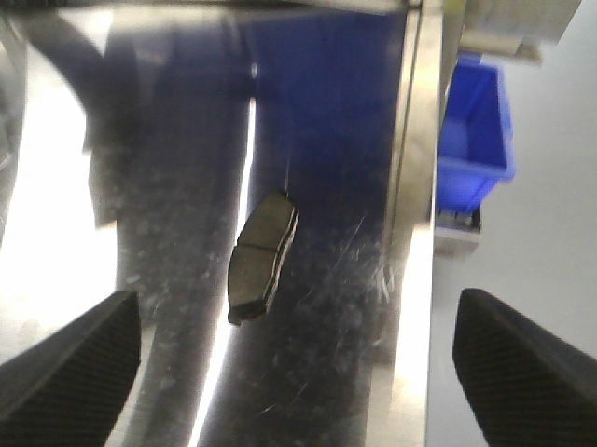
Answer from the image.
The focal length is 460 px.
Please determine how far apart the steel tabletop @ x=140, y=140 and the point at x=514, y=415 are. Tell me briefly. As the crow flies, the steel tabletop @ x=140, y=140 to the point at x=514, y=415 is 42.2 centimeters.
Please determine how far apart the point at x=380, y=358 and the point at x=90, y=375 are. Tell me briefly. As the crow flies, the point at x=380, y=358 to the point at x=90, y=375 is 24.8 centimeters.
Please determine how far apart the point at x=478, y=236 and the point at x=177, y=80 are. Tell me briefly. As the crow flies, the point at x=478, y=236 to the point at x=177, y=80 is 77.8 centimeters.
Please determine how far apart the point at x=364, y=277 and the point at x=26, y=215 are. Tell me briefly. As the crow flies, the point at x=364, y=277 to the point at x=26, y=215 is 29.3 centimeters.
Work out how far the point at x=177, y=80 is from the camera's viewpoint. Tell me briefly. The point at x=177, y=80 is at a depth of 49.5 centimeters.
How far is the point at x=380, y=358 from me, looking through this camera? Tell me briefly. From the viewpoint of this photo, the point at x=380, y=358 is 30.6 centimeters away.
